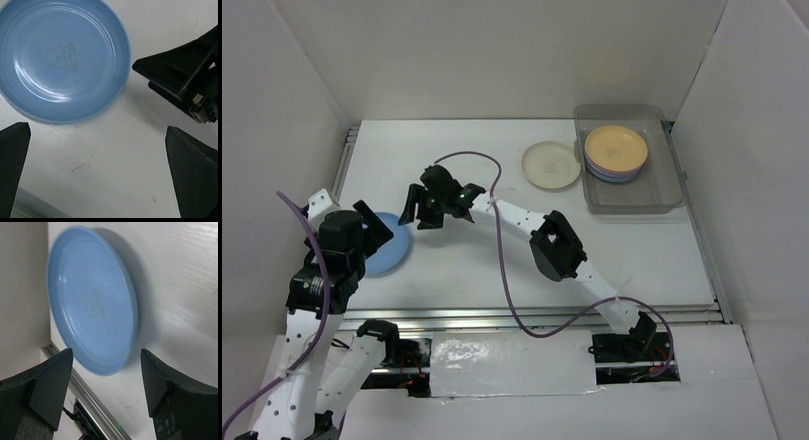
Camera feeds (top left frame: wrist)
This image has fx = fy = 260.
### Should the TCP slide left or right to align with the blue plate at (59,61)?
left

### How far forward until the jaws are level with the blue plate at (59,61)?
~19.8 centimeters

